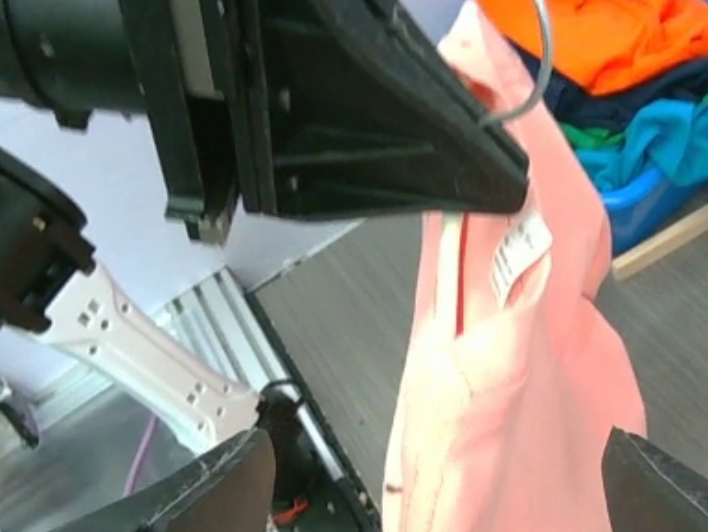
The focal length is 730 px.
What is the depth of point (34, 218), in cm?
41.7
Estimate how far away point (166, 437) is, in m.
0.79
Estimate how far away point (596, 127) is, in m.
0.67
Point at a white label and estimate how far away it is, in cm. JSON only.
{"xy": [526, 240], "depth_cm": 23.5}
